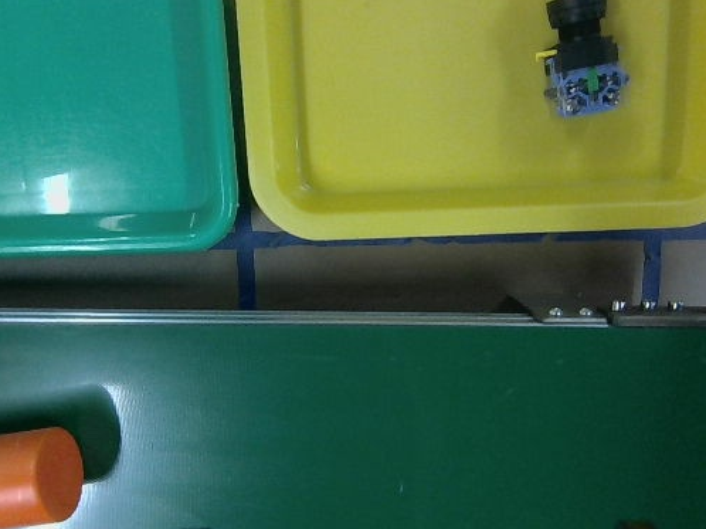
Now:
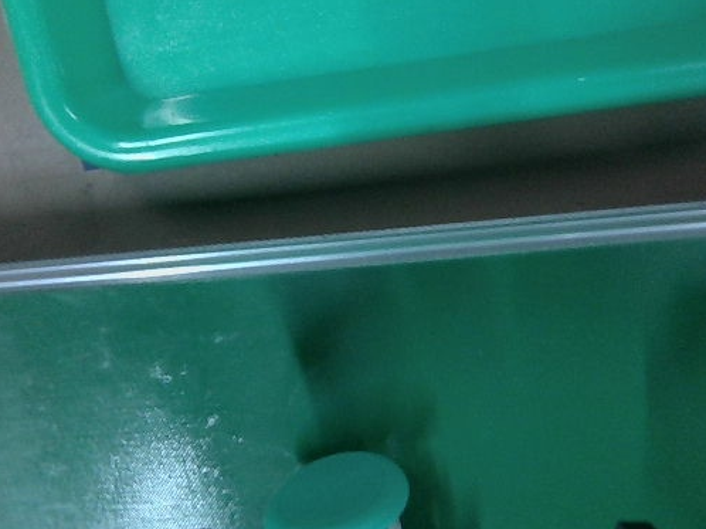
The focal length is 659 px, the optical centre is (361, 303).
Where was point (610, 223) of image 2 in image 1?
[46, 314]
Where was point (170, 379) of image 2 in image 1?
out of view
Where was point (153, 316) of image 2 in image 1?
out of view
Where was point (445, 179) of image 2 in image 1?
[36, 282]
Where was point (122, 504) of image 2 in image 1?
out of view
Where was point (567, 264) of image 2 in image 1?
[17, 332]
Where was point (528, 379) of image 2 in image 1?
[2, 391]
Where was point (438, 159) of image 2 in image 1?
[31, 271]
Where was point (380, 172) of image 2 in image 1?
out of view
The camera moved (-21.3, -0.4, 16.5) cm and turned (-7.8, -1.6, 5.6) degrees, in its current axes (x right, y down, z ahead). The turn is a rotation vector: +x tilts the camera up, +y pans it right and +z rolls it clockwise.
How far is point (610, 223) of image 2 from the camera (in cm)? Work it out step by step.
Match in image 1: (46, 314)
Lens distortion: small
Corrected for the turn = (46, 314) rotated by (7.8, 1.6, -5.6) degrees = (65, 254)
Parallax in x = 65 - 610 = -545 px
Pixels from centre = 65 - 361 = -296 px
Depth = (focal length × move right - pixels from centre × move ahead) / parallax = (659 × (-21.3) - (-296) × 16.5) / (-545) = (-14036.7 - (-4884)) / (-545) = -9152.7 / (-545) = 16.8 cm
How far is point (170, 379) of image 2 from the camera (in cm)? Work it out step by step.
Match in image 1: out of view, so can't triangulate
Depth ≈ 17.9 cm
